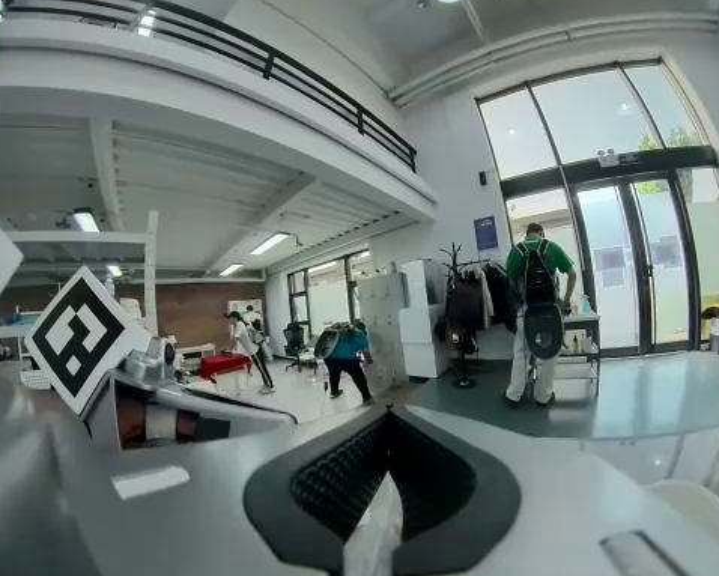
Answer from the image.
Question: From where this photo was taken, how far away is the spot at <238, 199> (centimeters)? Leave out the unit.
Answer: 270

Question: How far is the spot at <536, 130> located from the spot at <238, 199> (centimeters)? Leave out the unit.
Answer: 426

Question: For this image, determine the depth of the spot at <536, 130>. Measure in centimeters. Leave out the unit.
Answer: 236

